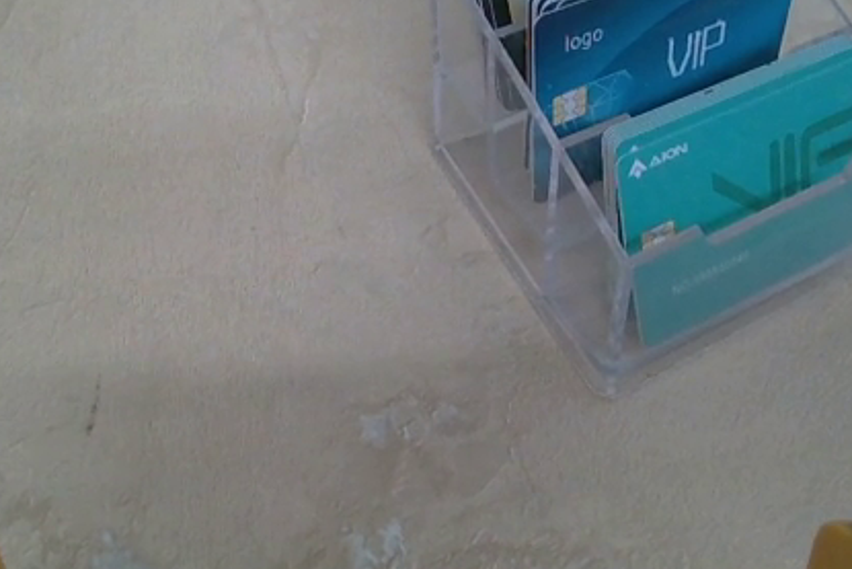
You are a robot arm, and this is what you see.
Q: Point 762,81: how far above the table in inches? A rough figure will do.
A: Its height is 2 in.
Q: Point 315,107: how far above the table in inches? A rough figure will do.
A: Its height is 0 in.
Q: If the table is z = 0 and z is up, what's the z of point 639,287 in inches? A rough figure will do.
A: It's 1 in up.
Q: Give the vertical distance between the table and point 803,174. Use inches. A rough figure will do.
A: It's 1 in up.
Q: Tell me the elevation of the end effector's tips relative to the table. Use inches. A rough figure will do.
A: I'd estimate 4 in.
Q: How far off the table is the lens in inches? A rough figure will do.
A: The camera is at 8 in.
